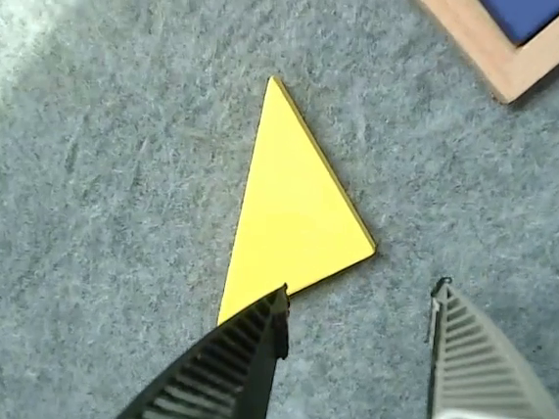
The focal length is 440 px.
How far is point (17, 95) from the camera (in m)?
0.17
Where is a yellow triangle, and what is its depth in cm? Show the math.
Position in the image: (301, 234)
Opposite edges: (244, 200), (364, 225)
Apparent span = sqrt((364 - 244)^2 + (225 - 200)^2) = 123 px
True span: about 4.5 cm
Depth = focal length * true span / apparent span = 440 * 4.5 / 123 = 16.1 cm
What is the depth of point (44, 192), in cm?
17.5
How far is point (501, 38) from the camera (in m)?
0.13
